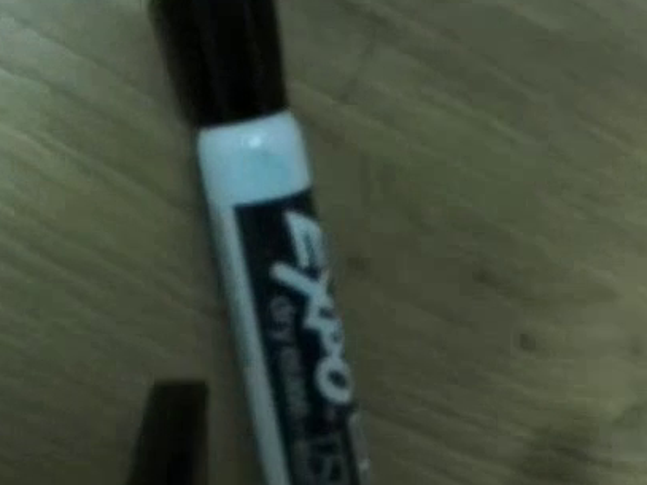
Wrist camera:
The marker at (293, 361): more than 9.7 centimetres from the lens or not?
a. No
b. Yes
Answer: b. Yes
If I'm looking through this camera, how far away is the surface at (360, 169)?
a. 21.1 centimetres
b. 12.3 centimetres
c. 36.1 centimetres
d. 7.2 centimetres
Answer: a. 21.1 centimetres
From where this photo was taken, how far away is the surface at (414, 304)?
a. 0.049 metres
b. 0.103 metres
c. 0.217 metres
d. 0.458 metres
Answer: c. 0.217 metres
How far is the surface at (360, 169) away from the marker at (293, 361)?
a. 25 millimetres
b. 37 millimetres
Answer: b. 37 millimetres
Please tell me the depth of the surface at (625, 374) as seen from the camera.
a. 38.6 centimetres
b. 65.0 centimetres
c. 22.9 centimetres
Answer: c. 22.9 centimetres
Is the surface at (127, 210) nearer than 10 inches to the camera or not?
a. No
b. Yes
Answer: b. Yes
